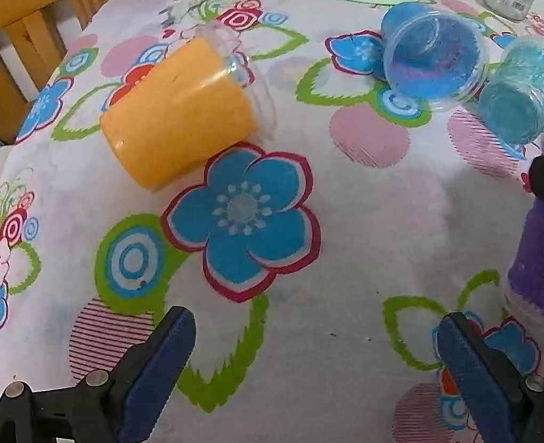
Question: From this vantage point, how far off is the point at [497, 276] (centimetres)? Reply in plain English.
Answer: Approximately 15.0 centimeters.

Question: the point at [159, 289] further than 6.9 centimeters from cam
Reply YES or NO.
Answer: YES

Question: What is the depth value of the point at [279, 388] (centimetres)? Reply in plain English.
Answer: 13.4 centimeters, roughly.

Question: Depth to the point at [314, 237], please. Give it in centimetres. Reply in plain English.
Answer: It's about 16.9 centimeters away.

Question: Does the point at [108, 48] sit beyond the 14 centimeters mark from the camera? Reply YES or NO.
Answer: YES

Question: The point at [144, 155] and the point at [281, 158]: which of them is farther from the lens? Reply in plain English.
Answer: The point at [281, 158] is the more distant one.

